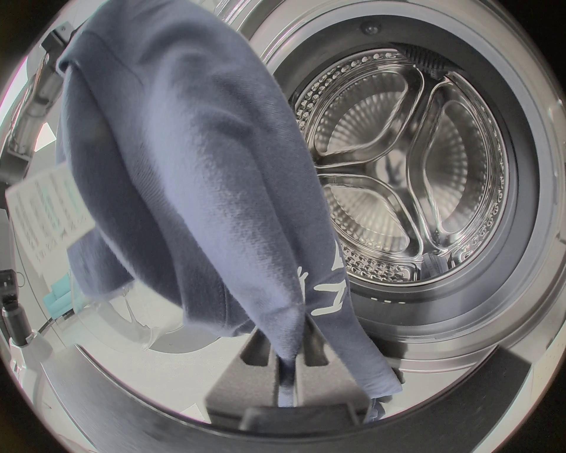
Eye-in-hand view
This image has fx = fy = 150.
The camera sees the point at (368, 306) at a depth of seven inches.
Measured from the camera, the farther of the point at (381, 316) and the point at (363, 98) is the point at (363, 98).
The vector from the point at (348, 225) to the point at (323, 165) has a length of eight inches.
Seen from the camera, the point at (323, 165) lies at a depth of sixteen inches.
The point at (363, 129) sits twelve inches from the camera.
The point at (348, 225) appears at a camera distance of eighteen inches.
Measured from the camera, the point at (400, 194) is twelve inches away.
